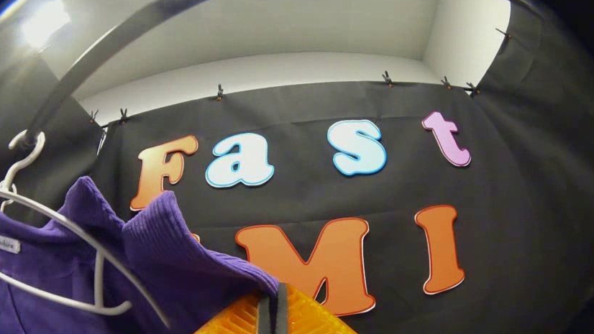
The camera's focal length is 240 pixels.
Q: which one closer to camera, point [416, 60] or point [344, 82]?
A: Point [344, 82]
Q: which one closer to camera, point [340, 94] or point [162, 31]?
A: Point [340, 94]
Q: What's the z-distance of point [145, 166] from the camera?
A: 81.8 cm
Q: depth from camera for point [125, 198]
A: 73.9 cm
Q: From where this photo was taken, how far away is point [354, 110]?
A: 90.3 cm
